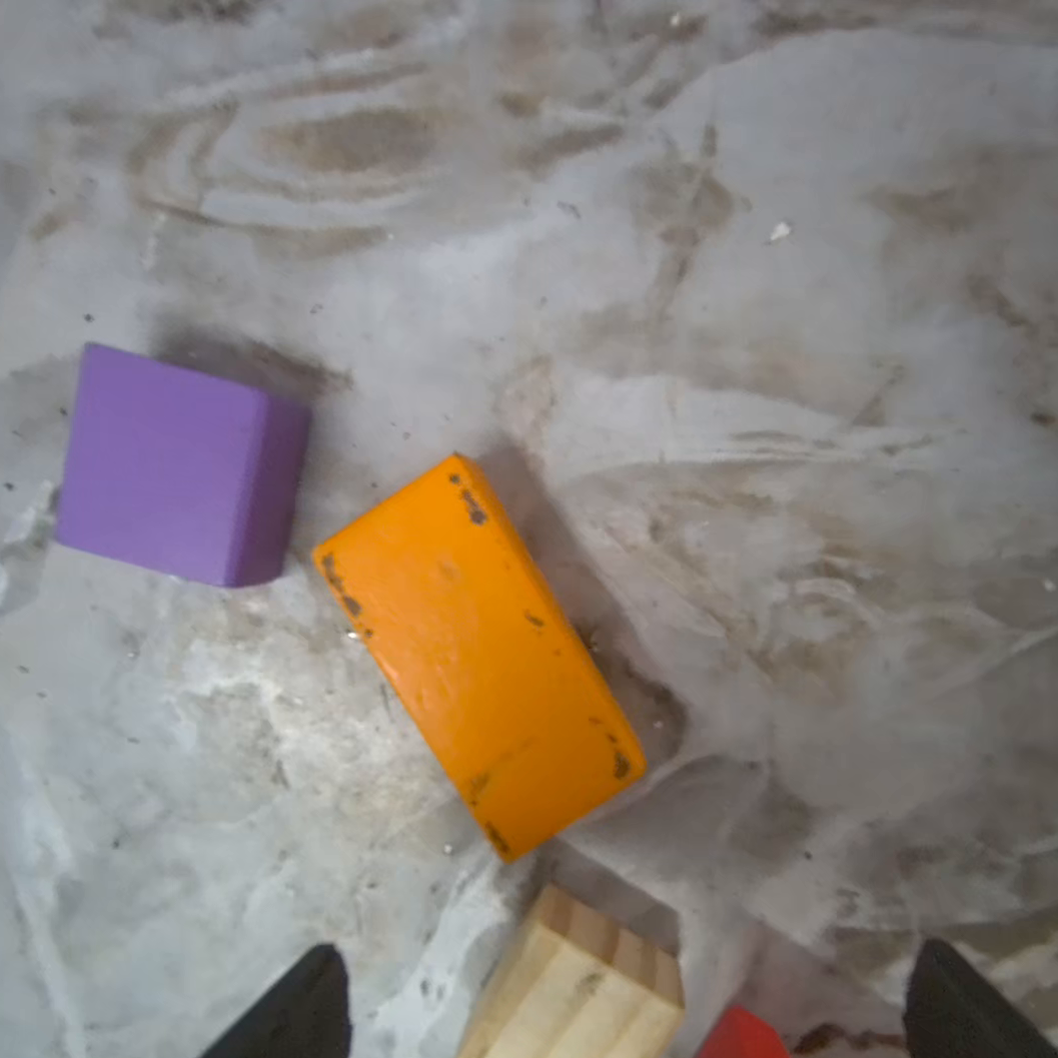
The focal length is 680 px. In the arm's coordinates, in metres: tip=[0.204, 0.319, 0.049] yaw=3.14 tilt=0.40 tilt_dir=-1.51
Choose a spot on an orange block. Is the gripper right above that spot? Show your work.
Orange block: pixel (434, 578)
Where the gripper would land: (627, 869)
Error right in the picture: about -0.031 m
Error up in the picture: about 0.052 m
Picture right, in the arm's axes = (cos(yaw), sin(yaw)) = (cos(3.14), sin(3.14)) = (-1.000, 0.002)
Picture up, in the arm's axes = (-sin(yaw), cos(yaw)) = (-0.002, -1.000)
Move = error right * picture right + error up * picture up = -0.031 * (-1.000, 0.002) + 0.052 * (-0.002, -1.000) = (0.031, -0.052) m
New position = tip + move = (0.204, 0.319) + (0.031, -0.052) = (0.235, 0.267) m
Distance to move = sqrt(0.031^2 + (-0.052)^2) = 0.061 m
Lined up (within 0.02 m)? 0.061 >= 0.02, so no
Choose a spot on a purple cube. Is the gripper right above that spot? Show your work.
Purple cube: pixel (187, 447)
Where the gripper would land: (627, 869)
Error right in the picture: about -0.068 m
Error up in the picture: about 0.071 m
Picture right, in the arm's axes = (cos(yaw), sin(yaw)) = (cos(3.14), sin(3.14)) = (-1.000, 0.002)
Picture up, in the arm's axes = (-sin(yaw), cos(yaw)) = (-0.002, -1.000)
Move = error right * picture right + error up * picture up = -0.068 * (-1.000, 0.002) + 0.071 * (-0.002, -1.000) = (0.068, -0.071) m
New position = tip + move = (0.204, 0.319) + (0.068, -0.071) = (0.272, 0.248) m
Distance to move = sqrt(0.068^2 + (-0.071)^2) = 0.098 m
Lined up (within 0.02 m)? 0.098 >= 0.02, so no
